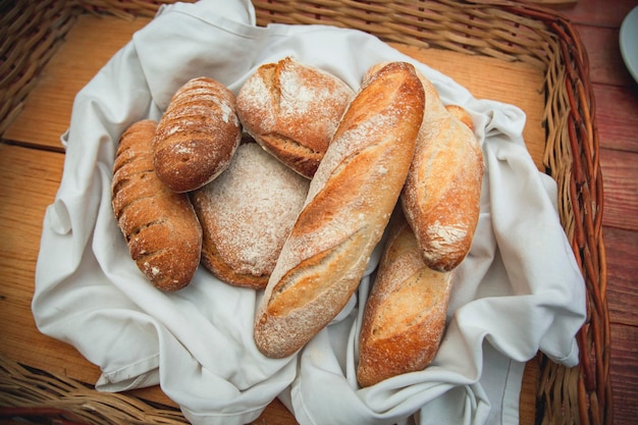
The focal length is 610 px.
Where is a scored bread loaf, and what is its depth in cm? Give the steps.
Location: (341, 211)
Edge pixels: (274, 356), (411, 66)
Span in pixels = sqrt((411 - 274)^2 + (356 - 66)^2) = 321 px
Real span: about 28.0 cm
Depth = focal length * real span / span in pixels = 610 * 28.0 / 321 = 53.2 cm
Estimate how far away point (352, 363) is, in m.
0.575
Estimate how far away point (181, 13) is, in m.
0.680
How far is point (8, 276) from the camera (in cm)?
63.8
